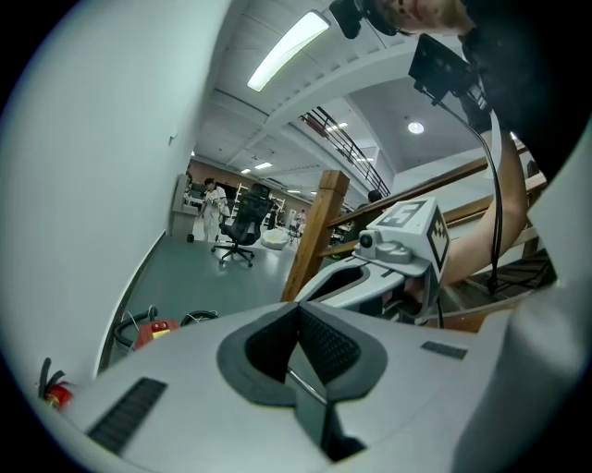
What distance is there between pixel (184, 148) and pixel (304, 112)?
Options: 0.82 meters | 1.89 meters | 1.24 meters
1.89 meters
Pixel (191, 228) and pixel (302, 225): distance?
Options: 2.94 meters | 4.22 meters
4.22 meters
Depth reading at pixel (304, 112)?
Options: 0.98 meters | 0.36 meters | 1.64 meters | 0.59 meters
1.64 meters
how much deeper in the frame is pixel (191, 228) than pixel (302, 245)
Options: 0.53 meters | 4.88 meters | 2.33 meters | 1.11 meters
1.11 meters
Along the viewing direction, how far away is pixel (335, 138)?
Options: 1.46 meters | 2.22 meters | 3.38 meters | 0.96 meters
3.38 meters
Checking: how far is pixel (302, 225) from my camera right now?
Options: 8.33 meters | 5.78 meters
5.78 meters
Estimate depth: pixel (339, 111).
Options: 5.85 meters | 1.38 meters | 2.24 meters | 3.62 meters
3.62 meters
